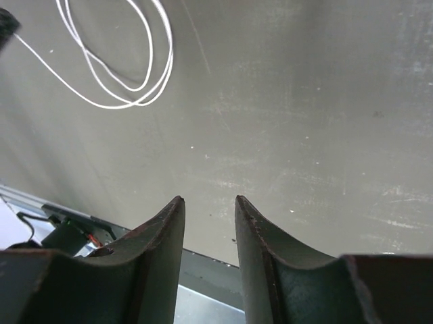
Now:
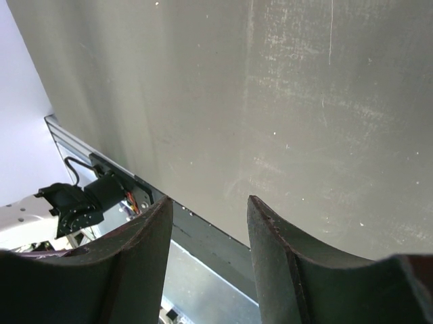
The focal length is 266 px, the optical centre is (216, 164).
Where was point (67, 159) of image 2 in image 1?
[21, 215]
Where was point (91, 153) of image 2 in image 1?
[43, 205]
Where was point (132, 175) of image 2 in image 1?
[89, 217]
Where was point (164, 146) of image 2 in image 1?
[106, 182]
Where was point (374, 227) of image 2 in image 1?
[301, 210]
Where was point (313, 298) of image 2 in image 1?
on the gripper
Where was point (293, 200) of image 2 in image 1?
[230, 203]
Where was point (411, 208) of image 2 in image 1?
[321, 186]
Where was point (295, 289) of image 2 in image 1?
on the gripper
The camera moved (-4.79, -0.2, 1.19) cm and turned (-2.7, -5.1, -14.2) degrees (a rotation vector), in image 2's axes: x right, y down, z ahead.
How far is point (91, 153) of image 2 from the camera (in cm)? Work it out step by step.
Match in image 1: (43, 205)
Lens distortion: small
Corrected for the turn = (43, 205) rotated by (2.7, 5.1, 14.2) degrees = (72, 152)
Shift in x = 72 - 91 = -19 px
Pixels from centre = 72 - 216 = -144 px
Depth = (focal length * move right - pixels from centre * move ahead) / shift = (266 * (-4.79) - (-144) * 1.19) / (-19) = (-1274.14 - (-171.36)) / (-19) = -1102.78 / (-19) = 58.0 cm
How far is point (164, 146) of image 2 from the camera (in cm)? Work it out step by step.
Match in image 1: (106, 182)
Lens distortion: small
Corrected for the turn = (106, 182) rotated by (2.7, 5.1, 14.2) degrees = (133, 145)
Shift in x = 133 - 164 = -31 px
Pixels from centre = 133 - 216 = -83 px
Depth = (focal length * move right - pixels from centre * move ahead) / shift = (266 * (-4.79) - (-83) * 1.19) / (-31) = (-1274.14 - (-98.77)) / (-31) = -1175.37 / (-31) = 37.9 cm
